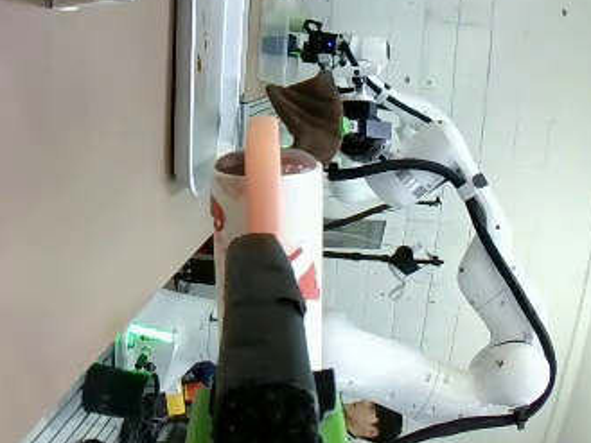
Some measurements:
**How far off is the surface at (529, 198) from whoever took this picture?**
About 392.2 centimetres from the camera.

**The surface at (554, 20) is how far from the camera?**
Somewhere near 362.9 centimetres.

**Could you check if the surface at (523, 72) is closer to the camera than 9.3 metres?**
yep

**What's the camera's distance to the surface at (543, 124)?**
Looks like 380.0 centimetres.

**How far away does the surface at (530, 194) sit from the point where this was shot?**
I'd estimate 392.0 centimetres.

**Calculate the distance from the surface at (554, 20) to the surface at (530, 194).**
Somewhere around 107.9 centimetres.

